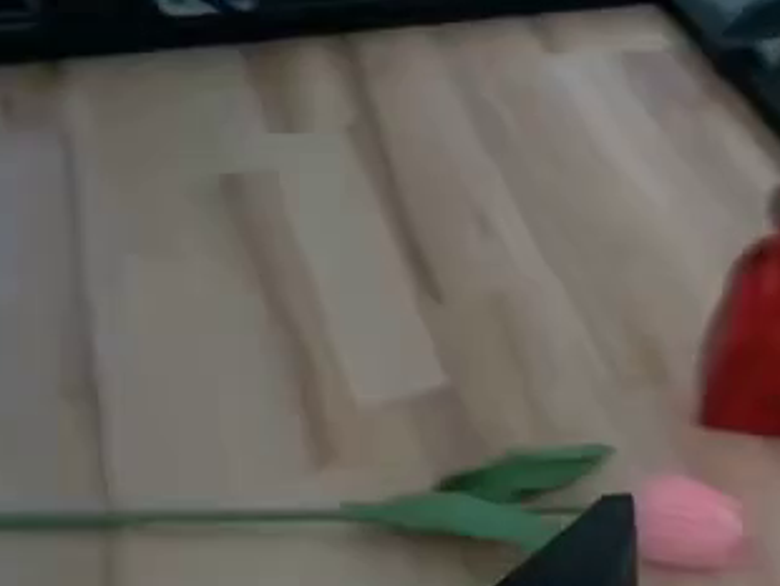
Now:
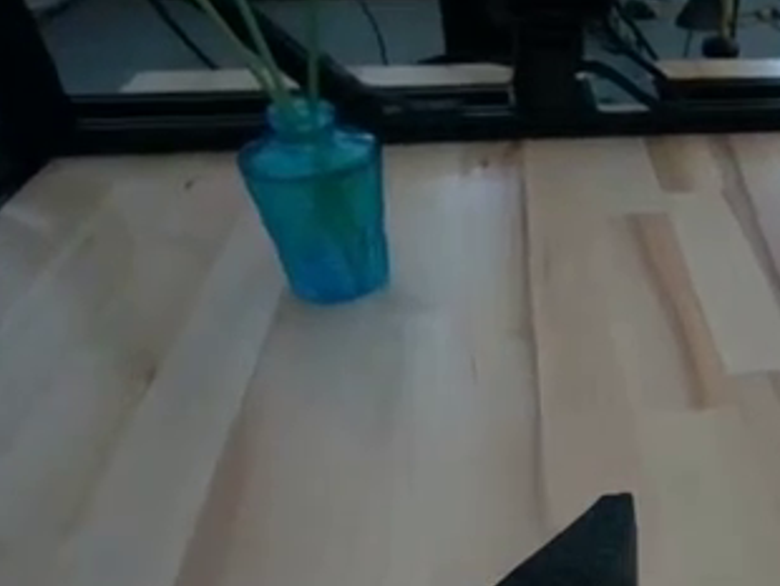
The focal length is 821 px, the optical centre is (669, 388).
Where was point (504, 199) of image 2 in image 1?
[41, 161]
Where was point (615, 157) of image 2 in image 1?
[201, 81]
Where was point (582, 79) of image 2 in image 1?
out of view
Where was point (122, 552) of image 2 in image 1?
out of view
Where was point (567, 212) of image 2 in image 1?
[137, 179]
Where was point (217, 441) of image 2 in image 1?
out of view
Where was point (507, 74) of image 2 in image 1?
out of view
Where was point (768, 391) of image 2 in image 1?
[407, 424]
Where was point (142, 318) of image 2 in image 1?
out of view
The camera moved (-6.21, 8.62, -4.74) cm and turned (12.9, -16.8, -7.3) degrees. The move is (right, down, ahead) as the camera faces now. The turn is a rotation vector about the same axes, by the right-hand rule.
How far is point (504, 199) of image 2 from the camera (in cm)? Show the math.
Match in image 1: (41, 161)
Lens distortion: too large to triangulate
Estimated depth ≈ 54.7 cm
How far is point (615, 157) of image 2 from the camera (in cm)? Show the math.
Match in image 1: (201, 81)
Lens distortion: small
Corrected for the turn = (201, 81) rotated by (-12.9, 16.8, 7.3) degrees = (522, 265)
Parallax in y = 265 - 157 = 108 px
Pixels from centre = 265 - 388 = -123 px
Depth = (focal length × move down - pixels from centre × move ahead) / parallax = (821 × 8.62 - (-123) × (-4.74)) / 108 = (7077.02 - 583.02) / 108 = 6494 / 108 = 60.1 cm
